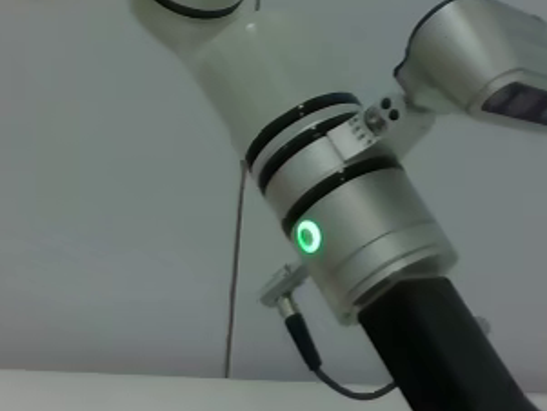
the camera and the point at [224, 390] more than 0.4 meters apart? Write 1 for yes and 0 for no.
1
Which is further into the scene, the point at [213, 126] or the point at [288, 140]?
the point at [213, 126]
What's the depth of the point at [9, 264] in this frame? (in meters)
approx. 0.783 meters
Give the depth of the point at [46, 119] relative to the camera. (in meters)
approx. 0.764 meters
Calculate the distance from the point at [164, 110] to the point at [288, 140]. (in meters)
approx. 0.304 meters
